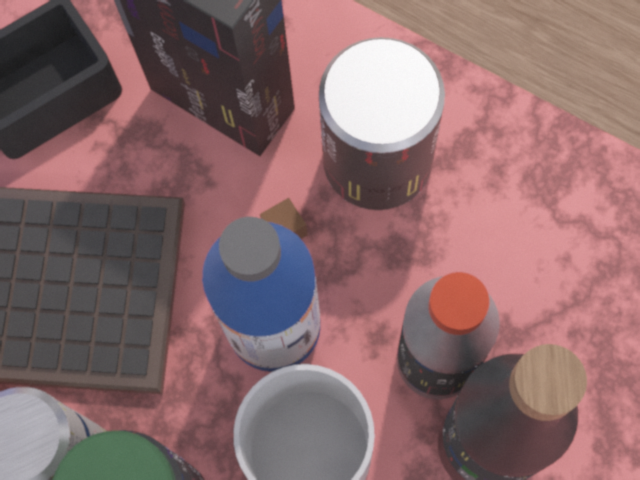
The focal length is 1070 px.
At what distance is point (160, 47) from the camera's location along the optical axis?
2.161 ft

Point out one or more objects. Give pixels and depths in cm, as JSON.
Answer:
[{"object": "bottle", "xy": [446, 334], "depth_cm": 55.9}]

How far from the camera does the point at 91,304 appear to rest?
2.258 ft

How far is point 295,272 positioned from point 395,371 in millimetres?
154

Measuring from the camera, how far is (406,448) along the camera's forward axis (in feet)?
2.204

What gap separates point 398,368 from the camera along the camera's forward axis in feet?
2.240

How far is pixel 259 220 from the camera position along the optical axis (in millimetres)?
534

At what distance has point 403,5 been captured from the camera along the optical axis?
153.3cm

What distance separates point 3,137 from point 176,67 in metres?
0.128

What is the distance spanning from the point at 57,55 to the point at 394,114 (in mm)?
273

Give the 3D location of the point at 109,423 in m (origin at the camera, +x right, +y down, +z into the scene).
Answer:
(-0.134, 0.116, 0.682)

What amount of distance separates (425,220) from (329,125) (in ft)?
0.411

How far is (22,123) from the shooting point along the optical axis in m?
0.703

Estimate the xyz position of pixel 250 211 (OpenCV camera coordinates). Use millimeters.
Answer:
(-47, -19, 722)

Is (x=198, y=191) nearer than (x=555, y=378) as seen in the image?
No

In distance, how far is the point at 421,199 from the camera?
0.721 meters

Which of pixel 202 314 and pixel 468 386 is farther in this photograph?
pixel 202 314

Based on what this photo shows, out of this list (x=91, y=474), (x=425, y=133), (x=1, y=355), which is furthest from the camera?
(x=1, y=355)
